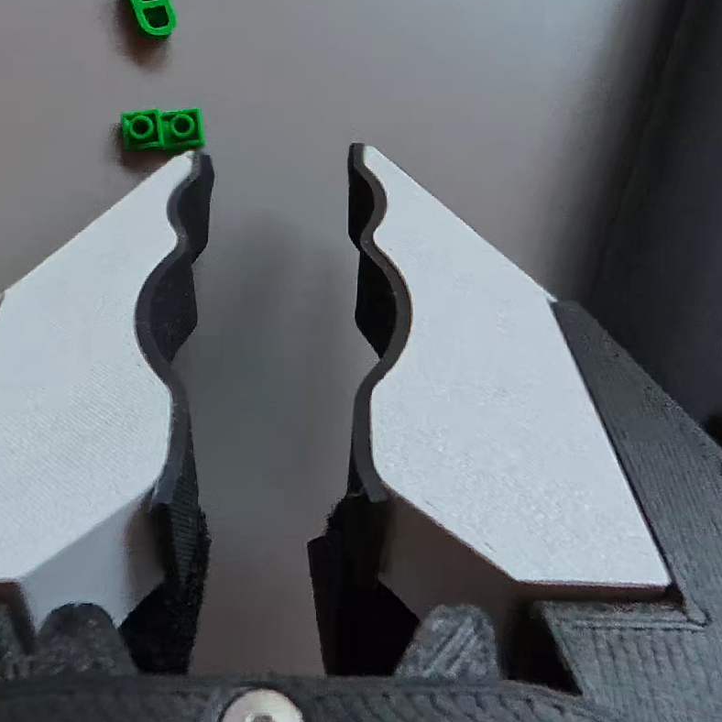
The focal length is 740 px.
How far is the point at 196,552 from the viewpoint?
0.487ft

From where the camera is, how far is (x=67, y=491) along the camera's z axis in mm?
72

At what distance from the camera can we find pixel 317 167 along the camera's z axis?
0.159m

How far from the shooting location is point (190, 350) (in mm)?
148

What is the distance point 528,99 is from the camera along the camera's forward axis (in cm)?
18.3

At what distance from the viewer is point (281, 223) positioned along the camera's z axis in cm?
15.6

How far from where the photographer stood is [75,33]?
0.137 metres

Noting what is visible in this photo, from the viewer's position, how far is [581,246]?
189 millimetres
